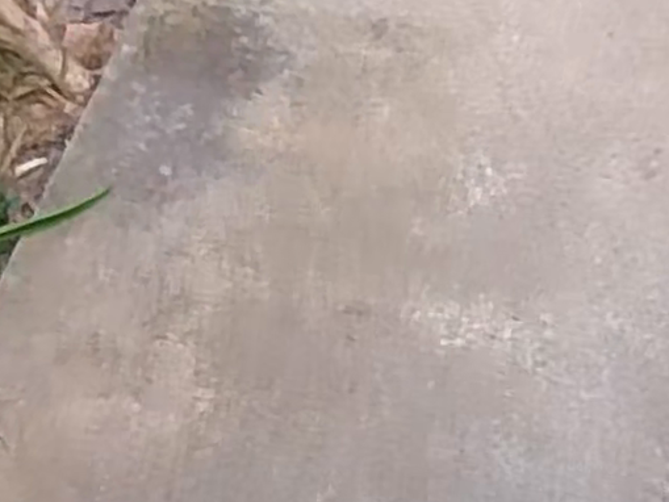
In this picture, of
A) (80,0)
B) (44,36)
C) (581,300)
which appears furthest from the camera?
(80,0)

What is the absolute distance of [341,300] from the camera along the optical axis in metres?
1.702

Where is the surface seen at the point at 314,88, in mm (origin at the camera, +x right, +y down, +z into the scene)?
(-45, -376, 2042)

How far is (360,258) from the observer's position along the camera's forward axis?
1754 mm

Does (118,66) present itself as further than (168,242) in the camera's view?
Yes

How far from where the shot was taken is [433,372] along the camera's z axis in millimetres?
1589

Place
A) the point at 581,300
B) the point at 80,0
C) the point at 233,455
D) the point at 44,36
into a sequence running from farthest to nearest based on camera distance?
the point at 80,0, the point at 44,36, the point at 581,300, the point at 233,455

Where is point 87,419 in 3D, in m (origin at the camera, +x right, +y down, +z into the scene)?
(-0.459, 0.315, 1.554)

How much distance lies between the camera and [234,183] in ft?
6.223

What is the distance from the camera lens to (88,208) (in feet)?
6.195

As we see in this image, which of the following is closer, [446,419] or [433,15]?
[446,419]

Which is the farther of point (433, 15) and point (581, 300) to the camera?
point (433, 15)

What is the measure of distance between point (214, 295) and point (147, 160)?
0.403 metres

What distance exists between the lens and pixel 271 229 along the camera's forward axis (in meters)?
1.812

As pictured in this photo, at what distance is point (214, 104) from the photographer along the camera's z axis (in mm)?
2051

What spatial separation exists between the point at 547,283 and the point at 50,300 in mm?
1005

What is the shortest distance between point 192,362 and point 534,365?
65.8 cm

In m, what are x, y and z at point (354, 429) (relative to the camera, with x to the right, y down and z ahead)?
(0.036, 0.328, 1.520)

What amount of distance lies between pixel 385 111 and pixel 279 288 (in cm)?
53.0

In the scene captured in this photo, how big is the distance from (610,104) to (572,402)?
0.807m

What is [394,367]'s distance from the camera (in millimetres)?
1597

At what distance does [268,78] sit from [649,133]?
2.950 ft

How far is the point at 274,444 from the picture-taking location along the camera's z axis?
1504 millimetres
